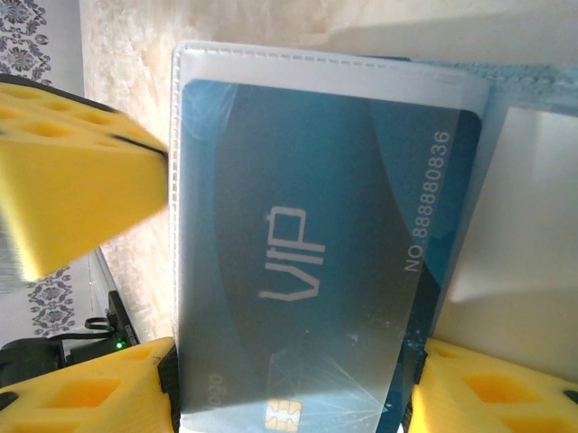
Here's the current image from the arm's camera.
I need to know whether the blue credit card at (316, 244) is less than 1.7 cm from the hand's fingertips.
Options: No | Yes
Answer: No
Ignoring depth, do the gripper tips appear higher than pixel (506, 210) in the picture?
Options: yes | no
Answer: no
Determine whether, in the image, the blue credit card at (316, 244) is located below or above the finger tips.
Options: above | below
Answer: above
